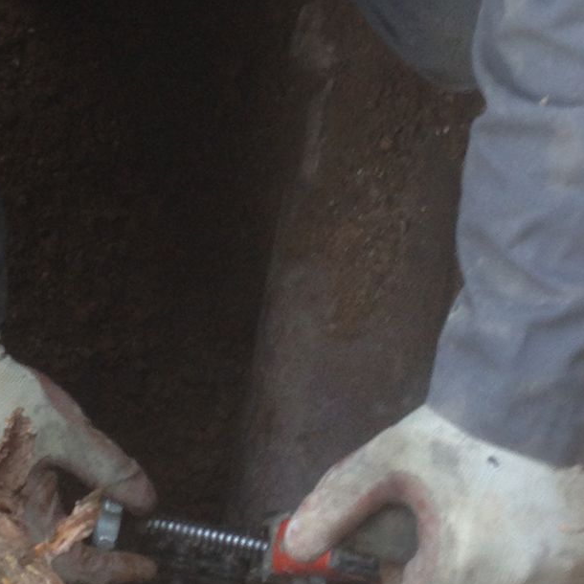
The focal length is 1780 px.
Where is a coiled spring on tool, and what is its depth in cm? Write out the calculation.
Position in the image: (206, 536)
Opposite edges: (146, 524), (268, 549)
Size in the image = √((268 − 146)² + (549 − 524)²) = 125 px
Physical size ≈ 8.6 cm
Depth = focal length × physical size ÷ size in the image = 1780 × 8.6 ÷ 125 = 122.5 cm
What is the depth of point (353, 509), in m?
1.112
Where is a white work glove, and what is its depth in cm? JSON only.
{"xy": [56, 442], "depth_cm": 129.1}
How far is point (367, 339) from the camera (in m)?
1.382
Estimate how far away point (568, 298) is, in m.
1.029
